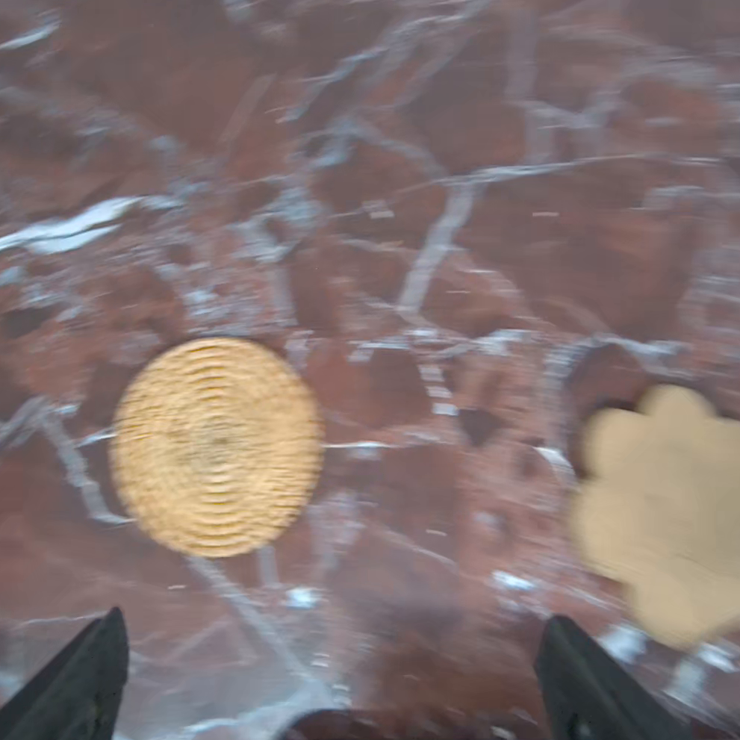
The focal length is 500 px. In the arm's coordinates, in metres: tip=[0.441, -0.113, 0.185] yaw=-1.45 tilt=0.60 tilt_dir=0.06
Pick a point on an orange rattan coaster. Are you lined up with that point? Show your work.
Orange rattan coaster: at (216, 446)
Going straight down, the gripper lands at: (312, 510)
Gap right in the picture ≈ -0.051 m
Gap up in the picture ≈ 0.031 m
Picture right, in the arm's axes = (cos(yaw), sin(yaw)) = (cos(-1.45), sin(-1.45)) = (0.121, -0.993)
Picture up, in the arm's axes = (-sin(yaw), cos(yaw)) = (0.993, 0.121)
Move = gap right * picture right + gap up * picture up = -0.051 * (0.121, -0.993) + 0.031 * (0.993, 0.121) = (0.025, 0.054) m
Goal = tip + move = (0.441, -0.113) + (0.025, 0.054) = (0.466, -0.059) m
Distance to move = sqrt(0.025^2 + 0.054^2) = 0.060 m
Lined up (within 0.02 m)? 0.060 >= 0.02, so no
